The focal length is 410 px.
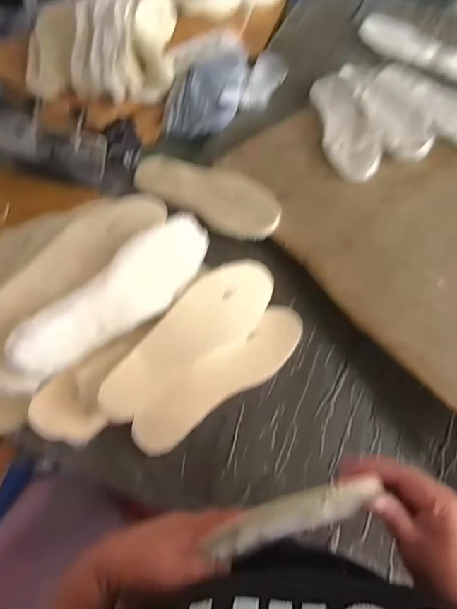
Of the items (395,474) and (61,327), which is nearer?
(395,474)

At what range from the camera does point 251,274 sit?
56.5cm

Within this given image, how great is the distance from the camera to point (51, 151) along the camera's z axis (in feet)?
2.30

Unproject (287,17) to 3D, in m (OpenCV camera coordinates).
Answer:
(0.140, -0.678, 0.914)

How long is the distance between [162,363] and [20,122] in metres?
0.50

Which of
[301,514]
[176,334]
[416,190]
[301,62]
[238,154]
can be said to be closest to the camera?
[301,514]

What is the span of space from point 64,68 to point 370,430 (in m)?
0.82

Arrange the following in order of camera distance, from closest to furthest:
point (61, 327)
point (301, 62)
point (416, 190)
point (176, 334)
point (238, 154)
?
point (61, 327) → point (176, 334) → point (416, 190) → point (238, 154) → point (301, 62)

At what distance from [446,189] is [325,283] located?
27.4 centimetres

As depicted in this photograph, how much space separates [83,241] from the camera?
1.758ft

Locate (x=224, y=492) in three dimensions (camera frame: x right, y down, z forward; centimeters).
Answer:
(-0.4, 24.7, 55.3)

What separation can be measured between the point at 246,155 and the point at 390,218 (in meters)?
0.29

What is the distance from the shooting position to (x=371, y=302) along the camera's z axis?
584 millimetres

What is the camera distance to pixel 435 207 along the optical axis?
0.64 m

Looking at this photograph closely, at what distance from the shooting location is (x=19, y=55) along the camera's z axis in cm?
82.2

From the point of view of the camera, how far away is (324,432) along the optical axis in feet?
1.90

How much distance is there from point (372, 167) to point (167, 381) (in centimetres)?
49.3

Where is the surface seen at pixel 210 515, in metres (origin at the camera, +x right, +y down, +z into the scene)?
(-0.016, 0.206, 0.414)

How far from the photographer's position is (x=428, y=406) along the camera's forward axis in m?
0.58

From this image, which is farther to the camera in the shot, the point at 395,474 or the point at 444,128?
the point at 444,128

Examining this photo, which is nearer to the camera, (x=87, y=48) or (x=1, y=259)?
(x=1, y=259)

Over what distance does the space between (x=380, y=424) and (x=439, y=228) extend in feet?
1.04

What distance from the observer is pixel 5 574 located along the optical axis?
0.98 m
